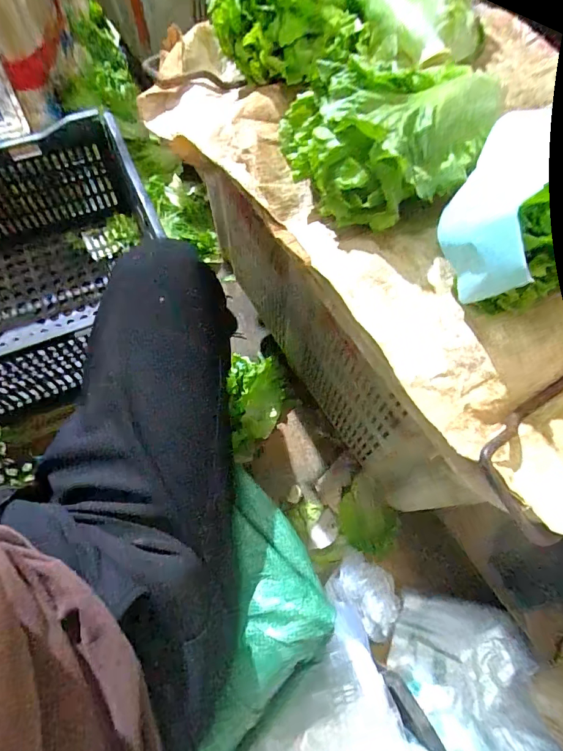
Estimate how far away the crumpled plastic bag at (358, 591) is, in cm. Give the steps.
Edge pixels: (334, 571), (393, 630)
Physical size: about 13.4 cm
Apparent size = sqrt((393 - 334)^2 + (630 - 571)^2) = 83 px
Focal length: about 420 px
Distance = focal length * physical size / apparent size = 420 * 13.4 / 83 = 67.8 cm
